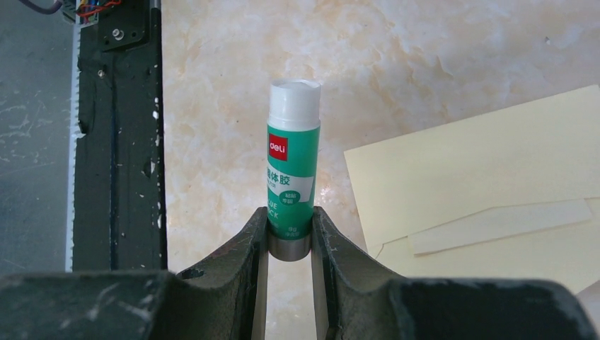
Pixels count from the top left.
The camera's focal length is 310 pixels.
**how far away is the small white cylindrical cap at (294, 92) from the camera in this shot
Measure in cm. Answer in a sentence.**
Seen from the camera, the small white cylindrical cap at (294, 92) lies at a depth of 10 cm.

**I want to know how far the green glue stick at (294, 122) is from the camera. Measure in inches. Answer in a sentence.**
From the viewpoint of this photo, the green glue stick at (294, 122) is 4 in away.

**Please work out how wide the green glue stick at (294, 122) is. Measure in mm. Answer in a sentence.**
Side to side, the width of the green glue stick at (294, 122) is about 18 mm.

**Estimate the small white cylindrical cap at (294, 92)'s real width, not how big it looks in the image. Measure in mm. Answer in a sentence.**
The real width of the small white cylindrical cap at (294, 92) is roughly 16 mm.

